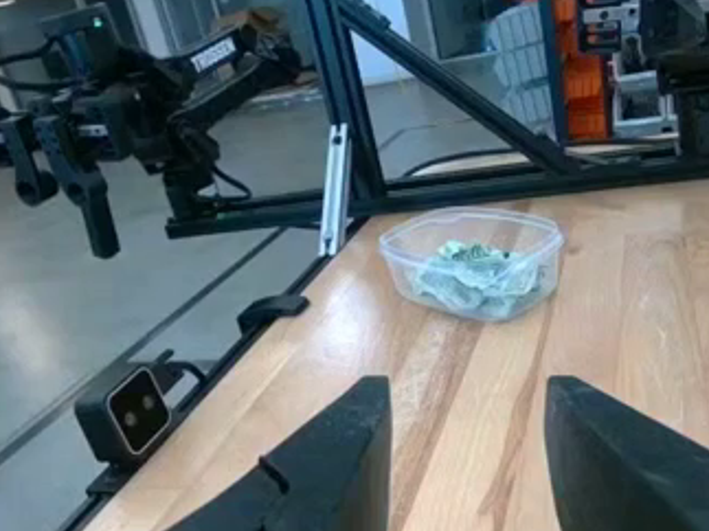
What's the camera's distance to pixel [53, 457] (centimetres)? approx. 207.5 cm
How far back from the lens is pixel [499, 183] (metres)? approx. 0.743 m
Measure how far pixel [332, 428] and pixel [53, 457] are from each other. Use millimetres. approx. 2233 mm
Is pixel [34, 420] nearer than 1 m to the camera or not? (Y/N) N
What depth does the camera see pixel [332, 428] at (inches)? approx. 3.3 in
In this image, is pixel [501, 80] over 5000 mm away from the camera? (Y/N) N
